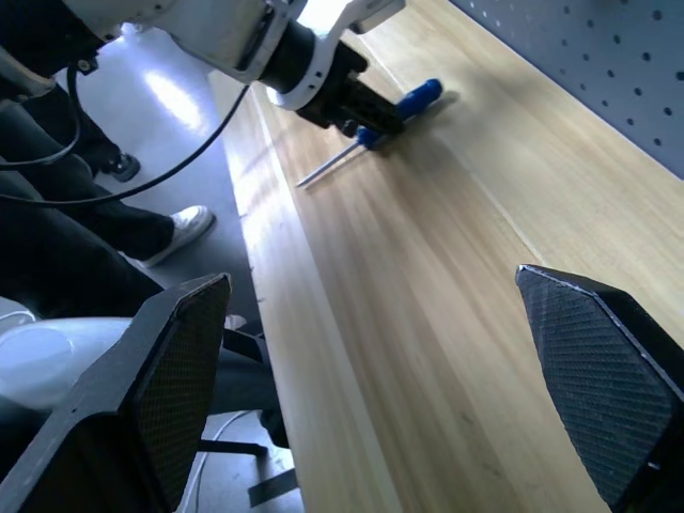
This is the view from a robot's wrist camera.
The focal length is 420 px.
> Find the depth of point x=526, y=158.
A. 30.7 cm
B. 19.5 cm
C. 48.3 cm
A
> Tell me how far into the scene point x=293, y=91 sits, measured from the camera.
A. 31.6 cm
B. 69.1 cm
A
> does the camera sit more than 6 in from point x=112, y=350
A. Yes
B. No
B
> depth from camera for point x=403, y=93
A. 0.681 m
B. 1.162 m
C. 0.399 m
C
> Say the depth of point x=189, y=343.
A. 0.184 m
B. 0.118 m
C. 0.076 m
C
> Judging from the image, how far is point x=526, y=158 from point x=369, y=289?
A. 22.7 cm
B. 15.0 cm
B
